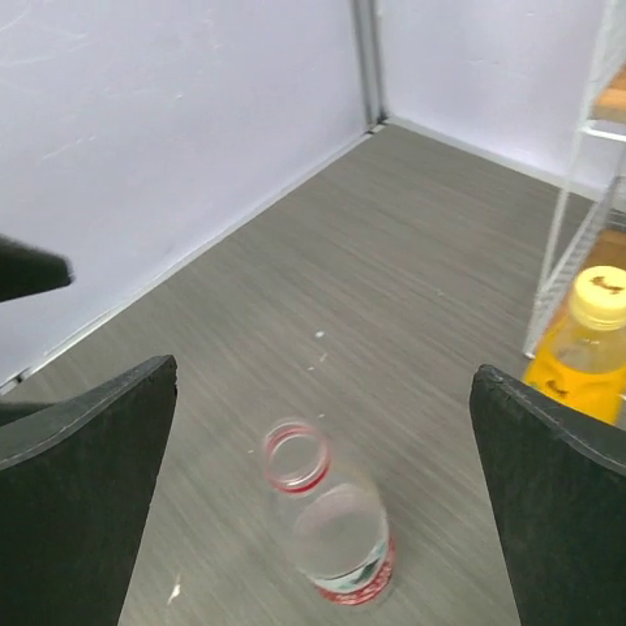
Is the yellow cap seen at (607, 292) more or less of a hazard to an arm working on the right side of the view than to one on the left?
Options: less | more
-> more
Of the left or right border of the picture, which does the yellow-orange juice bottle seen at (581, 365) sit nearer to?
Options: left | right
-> right
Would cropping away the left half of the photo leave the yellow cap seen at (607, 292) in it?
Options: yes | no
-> yes
